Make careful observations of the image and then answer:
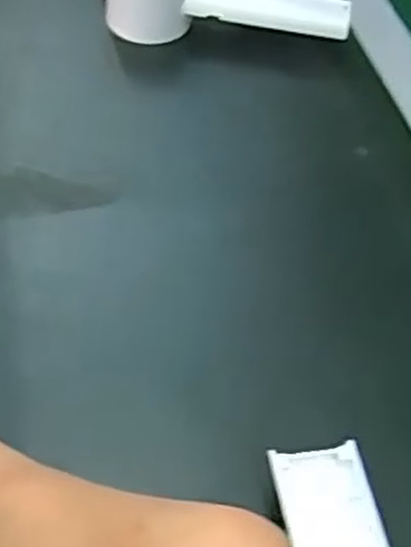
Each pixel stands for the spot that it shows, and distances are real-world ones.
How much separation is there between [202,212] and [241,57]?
138 mm

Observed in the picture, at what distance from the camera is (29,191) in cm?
43.1

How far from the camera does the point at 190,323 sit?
41.5 centimetres

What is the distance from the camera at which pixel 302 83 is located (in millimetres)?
512

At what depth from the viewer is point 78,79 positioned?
1.662 ft

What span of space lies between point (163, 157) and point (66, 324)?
0.12 m

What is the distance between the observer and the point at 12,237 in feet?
1.34

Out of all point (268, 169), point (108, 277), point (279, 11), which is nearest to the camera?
point (108, 277)

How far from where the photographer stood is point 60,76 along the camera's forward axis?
1.664 feet

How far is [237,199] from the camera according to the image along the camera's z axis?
44.9cm

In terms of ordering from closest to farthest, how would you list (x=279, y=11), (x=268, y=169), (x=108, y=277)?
(x=108, y=277) < (x=268, y=169) < (x=279, y=11)

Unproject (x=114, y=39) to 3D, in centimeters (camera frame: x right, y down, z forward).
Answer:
(-6.1, -15.7, 52.5)

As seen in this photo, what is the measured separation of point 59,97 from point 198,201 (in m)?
0.12

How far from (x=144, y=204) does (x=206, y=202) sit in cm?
3.4

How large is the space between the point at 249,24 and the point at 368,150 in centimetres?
11.9

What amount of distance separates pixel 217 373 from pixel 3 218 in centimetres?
13.7

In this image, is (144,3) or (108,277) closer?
(108,277)

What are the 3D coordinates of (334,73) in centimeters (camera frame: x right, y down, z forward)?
(8.3, -13.0, 51.4)

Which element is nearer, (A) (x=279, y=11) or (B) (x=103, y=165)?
(B) (x=103, y=165)

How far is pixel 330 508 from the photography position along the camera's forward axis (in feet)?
1.05

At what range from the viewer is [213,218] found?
1.447ft

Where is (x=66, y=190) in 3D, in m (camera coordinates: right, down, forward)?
(-0.077, -0.046, 0.435)
